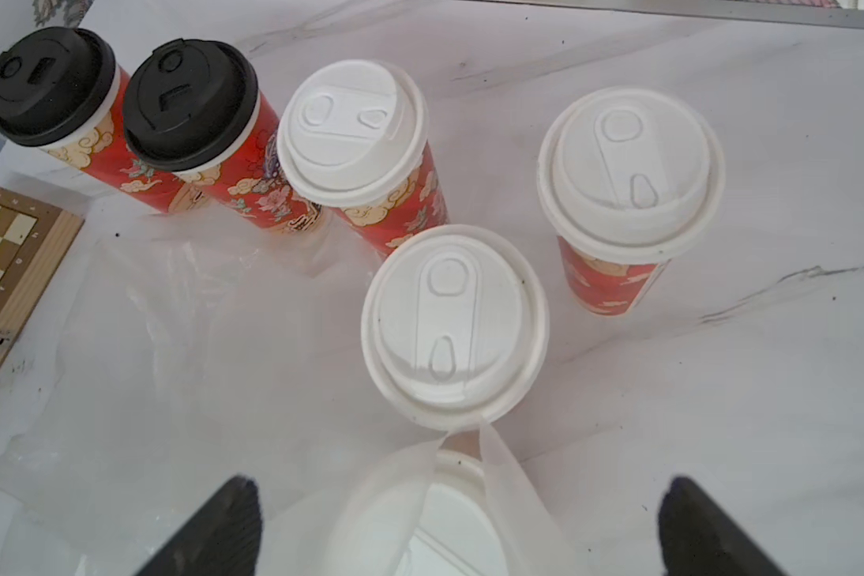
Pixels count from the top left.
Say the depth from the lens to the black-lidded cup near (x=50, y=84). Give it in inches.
about 13.7in
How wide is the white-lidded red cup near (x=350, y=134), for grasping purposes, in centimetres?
about 8.4cm
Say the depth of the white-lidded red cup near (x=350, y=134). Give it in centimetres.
about 28.9cm
